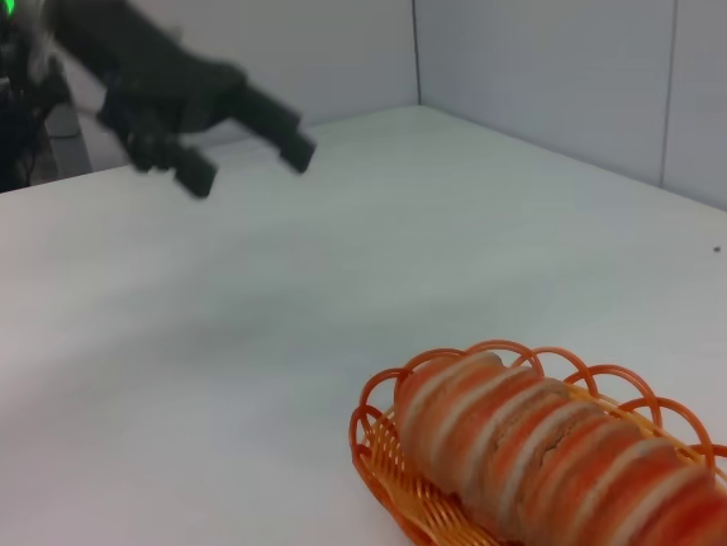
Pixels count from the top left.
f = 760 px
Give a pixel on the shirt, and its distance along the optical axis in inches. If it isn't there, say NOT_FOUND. NOT_FOUND
Find the basket. Give the pixel, then the depth in inches. If it isn't there, say NOT_FOUND. (403, 484), 12.6 in
